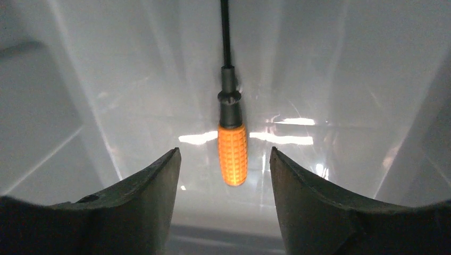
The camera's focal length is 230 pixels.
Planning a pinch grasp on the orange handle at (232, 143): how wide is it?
Approx. 0.021 m
